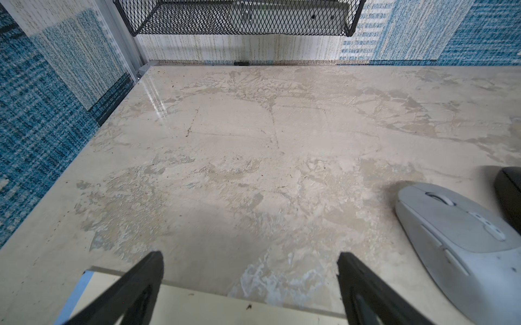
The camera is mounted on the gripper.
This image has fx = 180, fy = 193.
How far should I advance the hand so its fingertips are level with the grey mouse at (x=465, y=243)?
2.5 centimetres.
How far do I shift left or right to line up with the grey mouse at (x=465, y=243)?
[A] left 14.8 centimetres [B] right 14.8 centimetres
B
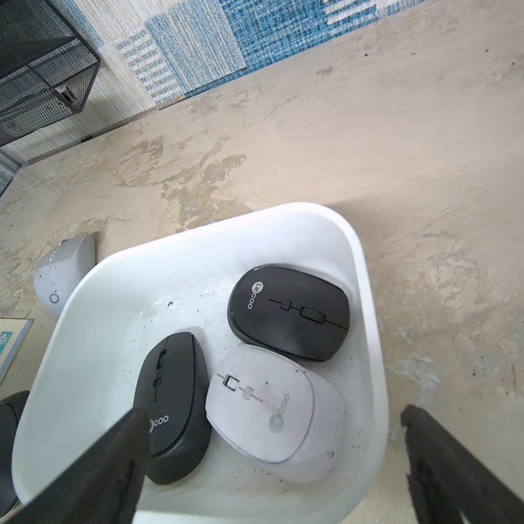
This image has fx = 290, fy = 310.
How far should I advance the hand so its fingertips are level with the white mouse at (x=273, y=408)?
[A] 12.4 centimetres [B] 5.9 centimetres [C] 55.2 centimetres [D] 26.2 centimetres
B
How far do I shift left or right to line up with the black mouse at (x=287, y=308)?
Right 0.7 centimetres.
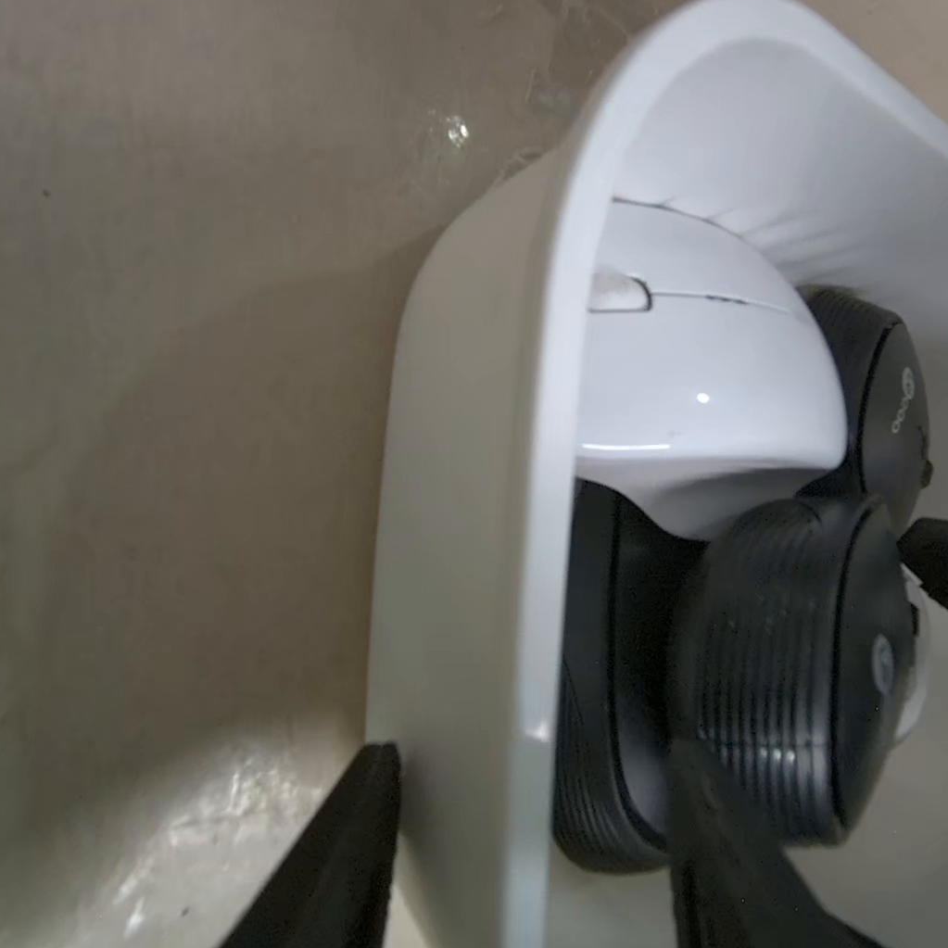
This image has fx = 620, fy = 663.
How far should I advance the hand so its fingertips are level with the white mouse at (x=709, y=411)?
[A] 21.1 centimetres [B] 4.7 centimetres [C] 9.9 centimetres
B
How far do I shift left or right to line up with the white mouse at (x=709, y=411)?
[A] left 3.2 centimetres [B] right 3.2 centimetres
B
